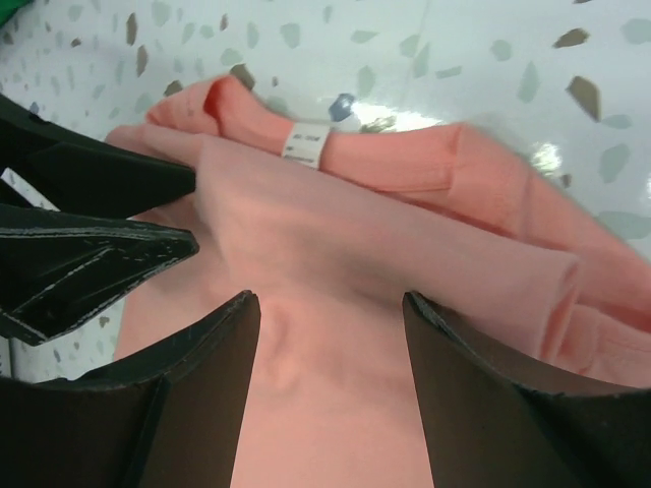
The range from the camera to the spot at pixel column 353, row 75 is 7.7 inches.
The spot at pixel column 92, row 146 lies at roughly 7.9 inches from the camera.
The direct distance between the spot at pixel column 548, row 325 and the spot at pixel column 432, row 392 works out to 2.3 inches.
A straight line from the spot at pixel column 405, row 306 to the spot at pixel column 92, row 146 would be 6.8 inches long.
